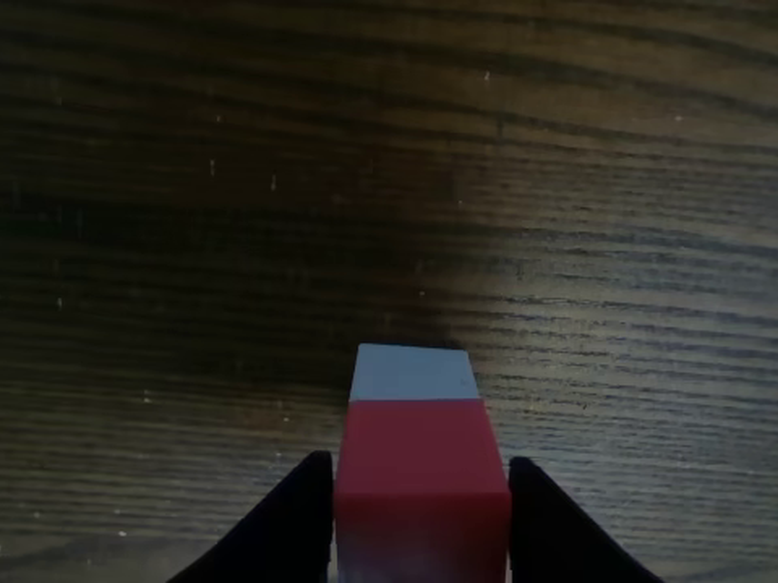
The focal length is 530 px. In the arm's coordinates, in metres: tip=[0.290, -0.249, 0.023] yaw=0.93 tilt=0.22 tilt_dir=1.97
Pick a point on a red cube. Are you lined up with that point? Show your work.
Red cube: at (412, 446)
Going straight down, the gripper lands at: (414, 487)
Error right in the image ≈ -0.001 m
Error up in the image ≈ 0.012 m
Image right, in the arm's axes = (cos(yaw), sin(yaw)) = (cos(0.93), sin(0.93)) = (0.598, 0.802)
Image up, in the arm's axes = (-sin(yaw), cos(yaw)) = (-0.802, 0.598)
Move = error right · image right + error up · image up = -0.001 · (0.598, 0.802) + 0.012 · (-0.802, 0.598) = (-0.010, 0.006) m
New position = tip + move = (0.290, -0.249) + (-0.010, 0.006) = (0.280, -0.243) m
Length of the move = √((-0.010)² + 0.006²) = 0.012 m
Lined up (within 0.02 m)? 0.012 < 0.02, so yes
